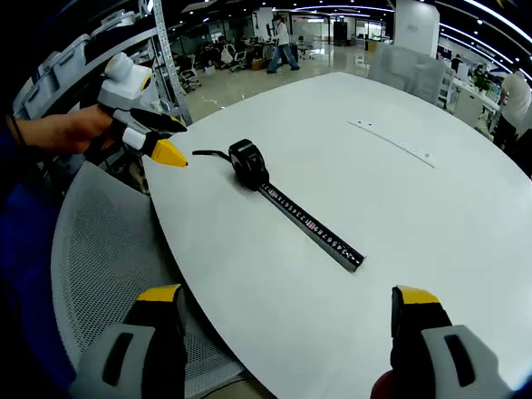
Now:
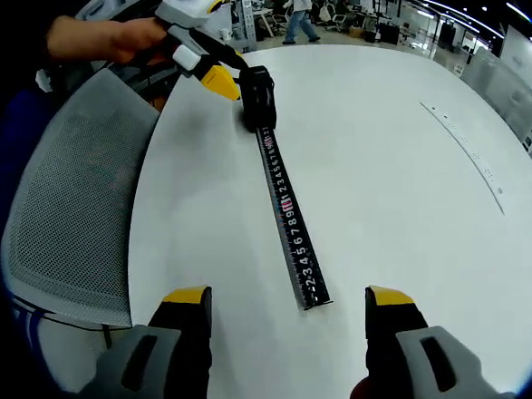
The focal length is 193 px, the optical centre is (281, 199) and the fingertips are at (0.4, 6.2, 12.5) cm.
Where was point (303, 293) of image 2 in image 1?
[349, 262]
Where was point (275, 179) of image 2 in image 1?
[294, 214]
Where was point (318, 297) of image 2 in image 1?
[358, 260]
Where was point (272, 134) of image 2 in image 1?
[272, 187]
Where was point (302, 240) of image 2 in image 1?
[332, 238]
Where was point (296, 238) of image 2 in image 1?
[328, 238]
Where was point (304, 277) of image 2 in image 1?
[344, 254]
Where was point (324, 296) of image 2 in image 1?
[360, 258]
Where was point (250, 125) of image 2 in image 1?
[252, 186]
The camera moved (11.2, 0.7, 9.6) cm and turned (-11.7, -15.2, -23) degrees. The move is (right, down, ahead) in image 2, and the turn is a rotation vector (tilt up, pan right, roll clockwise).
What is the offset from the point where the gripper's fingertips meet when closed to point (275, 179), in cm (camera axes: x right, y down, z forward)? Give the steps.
Same point in image 1: (294, 214)
Lens distortion: small
With the camera's turn undone = (294, 214) rotated by (11.7, 15.2, 23) degrees = (347, 190)
Shift in x = 347 - 275 = 72 px
Pixels from centre = 347 - 281 = 66 px
Depth = (focal length × move right - pixels from centre × move ahead) / shift = (193 × 11.2 - 66 × 9.6) / 72 = (2161.6 - 633.6) / 72 = 1528 / 72 = 21.2 cm
Right of the camera = (x - centre x) × depth / focal length = (275 - 281) × 21.2 / 193 = -0.7 cm
Down from the camera = (y - centre y) × depth / focal length = (179 - 199) × 21.2 / 193 = -2.2 cm
Offset = (right, down, depth) - fingertips = (-0.7, -2.2, 21.2) - (0.4, 6.2, 12.5) = (-1.1, -8.4, 8.7) cm
Would the fingertips close on that exact spot? no
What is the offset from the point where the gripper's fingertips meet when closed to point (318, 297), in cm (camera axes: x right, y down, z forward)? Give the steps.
Same point in image 1: (358, 260)
Lens distortion: significant, but it mostly cancels in the depth
With the camera's turn undone = (358, 260) rotated by (11.7, 15.2, 23) degrees = (391, 262)
Shift in x = 391 - 318 = 73 px
Pixels from centre = 391 - 281 = 110 px
Depth = (focal length × move right - pixels from centre × move ahead) / shift = (193 × 11.2 - 110 × 9.6) / 73 = (2161.6 - 1056) / 73 = 1105.6 / 73 = 15.1 cm
Right of the camera ≈ 3.2 cm
Down from the camera ≈ 8.6 cm
Offset = (right, down, depth) - fingertips = (3.2, 8.6, 15.1) - (0.4, 6.2, 12.5) = (2.8, 2.4, 2.6) cm
Would the fingertips close on that exact spot? no
